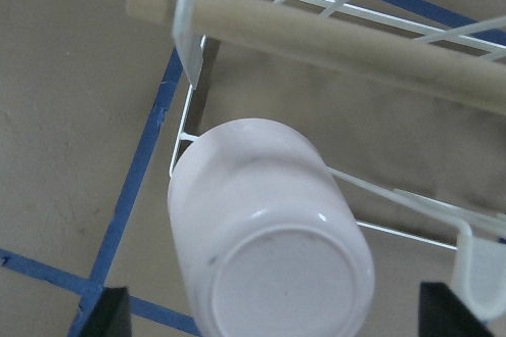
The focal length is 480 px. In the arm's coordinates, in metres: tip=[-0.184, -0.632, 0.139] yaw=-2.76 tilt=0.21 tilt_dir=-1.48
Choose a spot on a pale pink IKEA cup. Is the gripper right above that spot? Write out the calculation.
Pale pink IKEA cup: pixel (269, 289)
Going straight down, the gripper lands at: (271, 295)
Offset right in the picture ≈ -0.003 m
Offset up in the picture ≈ 0.008 m
Picture right, in the arm's axes = (cos(yaw), sin(yaw)) = (cos(-2.76), sin(-2.76)) = (-0.928, -0.372)
Picture up, in the arm's axes = (-sin(yaw), cos(yaw)) = (0.372, -0.928)
Move = offset right × picture right + offset up × picture up = -0.003 × (-0.928, -0.372) + 0.008 × (0.372, -0.928) = (0.006, -0.006) m
Goal = tip + move = (-0.184, -0.632) + (0.006, -0.006) = (-0.178, -0.638) m
Distance to move = √(0.006² + (-0.006)²) = 0.008 m
Lined up (within 0.02 m)? 0.008 < 0.02, so yes
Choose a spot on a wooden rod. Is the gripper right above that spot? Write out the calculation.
Wooden rod: pixel (366, 48)
Going straight down, the gripper lands at: (271, 295)
Offset right in the picture ≈ 0.022 m
Offset up in the picture ≈ 0.074 m
Picture right, in the arm's axes = (cos(yaw), sin(yaw)) = (cos(-2.76), sin(-2.76)) = (-0.928, -0.372)
Picture up, in the arm's axes = (-sin(yaw), cos(yaw)) = (0.372, -0.928)
Move = offset right × picture right + offset up × picture up = 0.022 × (-0.928, -0.372) + 0.074 × (0.372, -0.928) = (0.007, -0.077) m
Goal = tip + move = (-0.184, -0.632) + (0.007, -0.077) = (-0.177, -0.709) m
Distance to move = √(0.007² + (-0.077)²) = 0.077 m
Lined up (within 0.02 m)? 0.077 ≥ 0.02, so no
